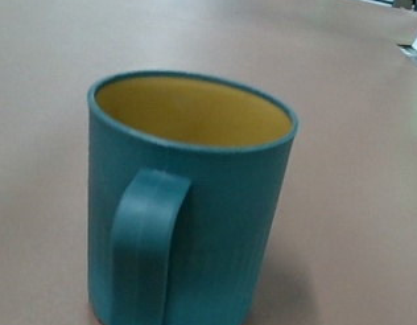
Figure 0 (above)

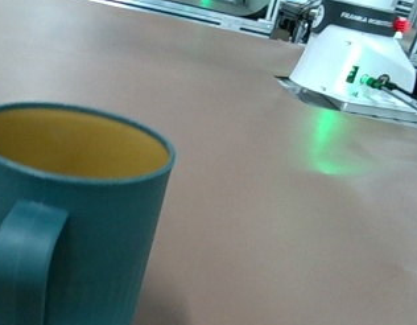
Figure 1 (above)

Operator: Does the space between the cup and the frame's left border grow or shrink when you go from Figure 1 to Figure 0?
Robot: grow
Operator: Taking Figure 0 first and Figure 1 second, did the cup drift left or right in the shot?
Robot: left
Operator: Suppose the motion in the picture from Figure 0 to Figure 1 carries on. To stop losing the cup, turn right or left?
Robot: left
